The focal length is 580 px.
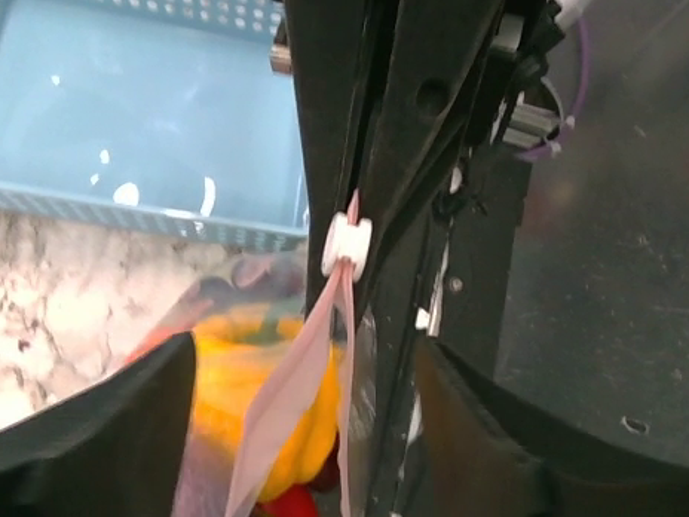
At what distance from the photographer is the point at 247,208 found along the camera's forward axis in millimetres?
483

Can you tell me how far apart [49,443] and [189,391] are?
55 mm

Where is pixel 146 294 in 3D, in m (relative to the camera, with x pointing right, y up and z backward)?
(-0.156, -0.029, -0.452)

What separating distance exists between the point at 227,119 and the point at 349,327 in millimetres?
381

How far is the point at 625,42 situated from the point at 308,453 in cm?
56.1

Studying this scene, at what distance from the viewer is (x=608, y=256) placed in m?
0.541

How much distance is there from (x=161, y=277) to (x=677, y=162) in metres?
0.506

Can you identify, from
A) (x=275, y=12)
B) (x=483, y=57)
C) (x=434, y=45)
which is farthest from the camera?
(x=275, y=12)

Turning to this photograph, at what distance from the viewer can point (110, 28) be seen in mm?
501

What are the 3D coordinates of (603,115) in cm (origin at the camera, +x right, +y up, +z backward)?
(25.6, 14.2, -58.2)

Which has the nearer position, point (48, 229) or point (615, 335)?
point (48, 229)

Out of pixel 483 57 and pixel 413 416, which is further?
pixel 413 416

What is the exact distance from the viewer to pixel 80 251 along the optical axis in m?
0.451

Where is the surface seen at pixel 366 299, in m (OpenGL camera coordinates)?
(0.006, -0.012, -0.175)

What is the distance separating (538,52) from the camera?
419 mm

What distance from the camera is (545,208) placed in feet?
1.777

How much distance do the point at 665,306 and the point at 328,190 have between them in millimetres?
491

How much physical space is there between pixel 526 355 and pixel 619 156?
226 mm

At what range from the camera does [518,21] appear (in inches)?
6.27

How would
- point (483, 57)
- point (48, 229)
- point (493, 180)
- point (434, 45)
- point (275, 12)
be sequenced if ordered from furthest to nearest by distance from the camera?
point (493, 180) → point (275, 12) → point (48, 229) → point (483, 57) → point (434, 45)

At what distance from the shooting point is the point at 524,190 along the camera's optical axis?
0.541 m

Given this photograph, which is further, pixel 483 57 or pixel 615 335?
pixel 615 335

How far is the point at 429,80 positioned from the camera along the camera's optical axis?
0.138 meters
